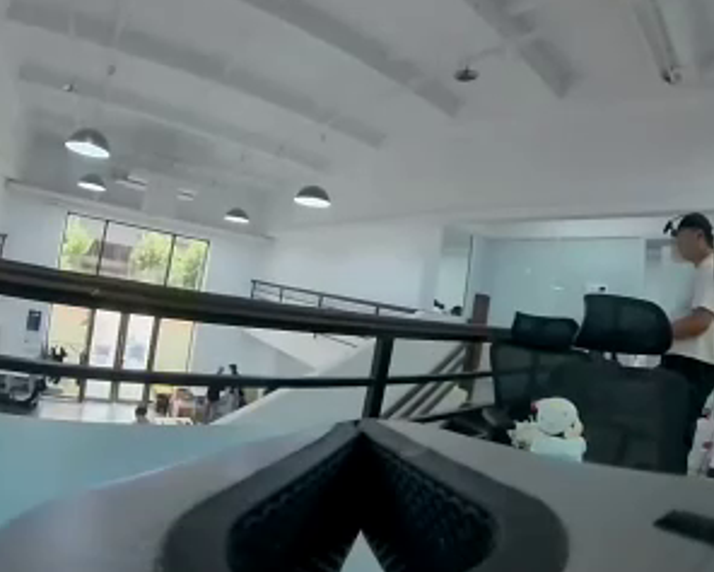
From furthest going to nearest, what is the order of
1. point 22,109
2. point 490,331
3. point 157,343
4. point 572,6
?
point 157,343 → point 22,109 → point 572,6 → point 490,331

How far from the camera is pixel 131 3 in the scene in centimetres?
254.1

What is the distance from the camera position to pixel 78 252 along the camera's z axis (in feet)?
15.855

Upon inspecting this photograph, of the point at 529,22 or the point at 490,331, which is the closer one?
the point at 490,331

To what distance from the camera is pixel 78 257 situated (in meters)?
4.839

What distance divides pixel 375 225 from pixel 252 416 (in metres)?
3.736

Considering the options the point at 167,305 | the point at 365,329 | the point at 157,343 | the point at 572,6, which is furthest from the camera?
the point at 157,343

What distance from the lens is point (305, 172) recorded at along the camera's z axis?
20.581ft

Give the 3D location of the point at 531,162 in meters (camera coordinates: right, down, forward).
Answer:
(2.234, -1.478, 4.339)

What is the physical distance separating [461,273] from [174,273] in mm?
4683

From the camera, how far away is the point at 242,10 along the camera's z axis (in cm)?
285.1

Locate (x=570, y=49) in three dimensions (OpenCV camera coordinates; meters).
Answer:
(2.204, -2.210, 3.012)

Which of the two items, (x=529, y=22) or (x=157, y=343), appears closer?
(x=529, y=22)

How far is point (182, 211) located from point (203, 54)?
3035 mm

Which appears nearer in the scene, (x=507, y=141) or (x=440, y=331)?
(x=440, y=331)

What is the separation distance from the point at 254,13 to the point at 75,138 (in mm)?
2269

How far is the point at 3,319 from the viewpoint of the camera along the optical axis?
4.443m

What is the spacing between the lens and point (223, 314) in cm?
90.9

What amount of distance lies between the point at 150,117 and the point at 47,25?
6.420 ft

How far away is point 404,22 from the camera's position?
3072 millimetres

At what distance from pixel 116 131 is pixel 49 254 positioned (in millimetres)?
2379

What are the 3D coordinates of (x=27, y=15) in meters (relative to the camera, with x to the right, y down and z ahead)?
(-3.383, -2.900, 2.199)

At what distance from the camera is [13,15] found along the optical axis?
2100 mm
